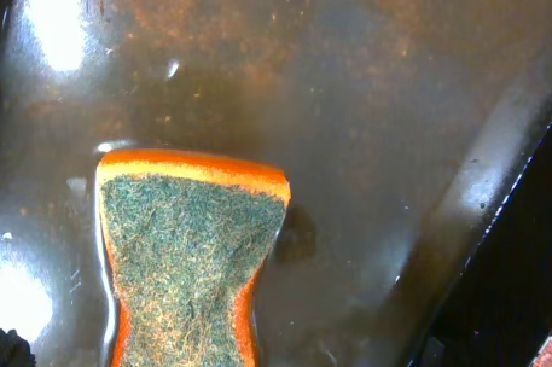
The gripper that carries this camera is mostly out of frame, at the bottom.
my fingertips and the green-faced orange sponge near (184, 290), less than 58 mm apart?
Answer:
Yes
